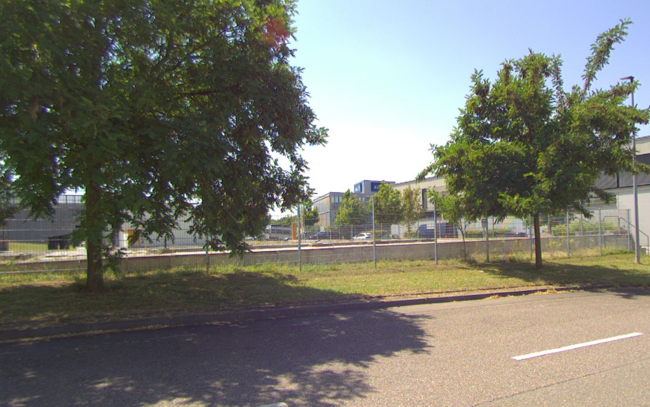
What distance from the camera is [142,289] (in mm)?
9270

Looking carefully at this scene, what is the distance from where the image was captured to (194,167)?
21.3ft

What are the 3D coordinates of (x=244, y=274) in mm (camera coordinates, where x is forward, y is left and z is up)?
(11537, 2071, -1762)

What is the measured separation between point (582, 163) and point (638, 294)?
545 cm

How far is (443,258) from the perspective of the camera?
53.7 feet

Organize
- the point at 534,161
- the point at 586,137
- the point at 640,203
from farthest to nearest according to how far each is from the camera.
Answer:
the point at 640,203
the point at 586,137
the point at 534,161

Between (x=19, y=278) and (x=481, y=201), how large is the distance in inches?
471

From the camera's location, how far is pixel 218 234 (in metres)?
8.57

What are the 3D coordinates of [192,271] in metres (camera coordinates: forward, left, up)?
(11.72, 3.42, -1.71)

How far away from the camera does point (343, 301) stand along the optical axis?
8.58m

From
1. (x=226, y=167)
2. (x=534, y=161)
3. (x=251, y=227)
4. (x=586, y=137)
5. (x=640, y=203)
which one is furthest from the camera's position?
(x=640, y=203)

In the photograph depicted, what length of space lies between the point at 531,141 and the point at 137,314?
1258 cm

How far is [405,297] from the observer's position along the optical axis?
365 inches

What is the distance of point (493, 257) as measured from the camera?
637 inches

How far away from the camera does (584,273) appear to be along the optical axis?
13633mm

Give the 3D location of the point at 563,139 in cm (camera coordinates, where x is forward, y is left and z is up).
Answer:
(1223, -680, 176)

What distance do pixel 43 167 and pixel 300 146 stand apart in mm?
4318

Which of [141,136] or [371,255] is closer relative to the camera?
[141,136]

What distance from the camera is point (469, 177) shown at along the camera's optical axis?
52.9 ft

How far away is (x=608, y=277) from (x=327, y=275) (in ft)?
29.1

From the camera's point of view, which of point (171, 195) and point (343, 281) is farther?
point (343, 281)

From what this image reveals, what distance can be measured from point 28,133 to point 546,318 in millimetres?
8379
